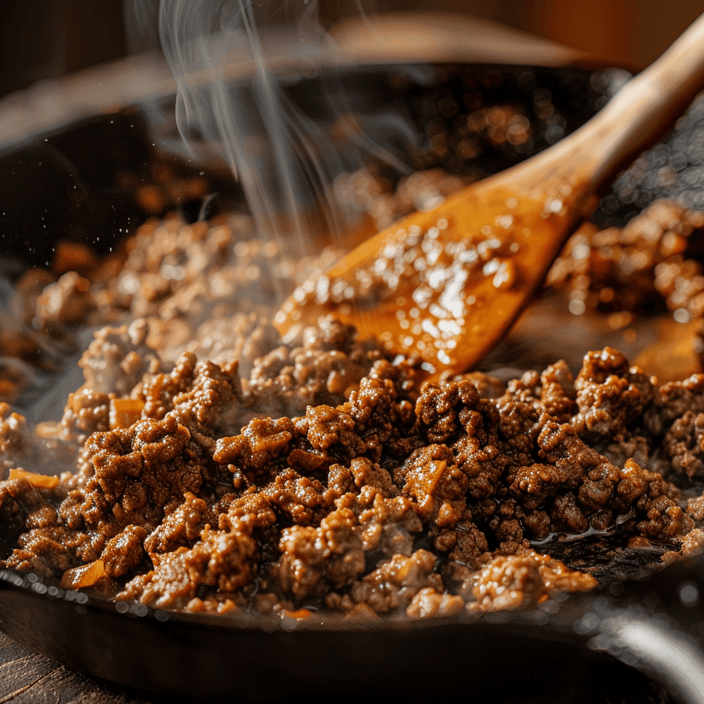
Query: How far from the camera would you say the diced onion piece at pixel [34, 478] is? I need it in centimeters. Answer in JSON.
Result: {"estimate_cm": 32.7}
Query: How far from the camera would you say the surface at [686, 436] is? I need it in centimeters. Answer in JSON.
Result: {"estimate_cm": 35.1}
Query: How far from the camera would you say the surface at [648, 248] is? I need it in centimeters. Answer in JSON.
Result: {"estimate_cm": 48.2}
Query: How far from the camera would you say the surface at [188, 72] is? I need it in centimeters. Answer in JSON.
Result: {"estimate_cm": 43.6}
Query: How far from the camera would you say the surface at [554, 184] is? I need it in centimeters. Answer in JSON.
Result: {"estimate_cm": 43.2}
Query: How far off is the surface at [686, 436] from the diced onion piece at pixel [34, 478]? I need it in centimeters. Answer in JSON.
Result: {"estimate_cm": 22.4}
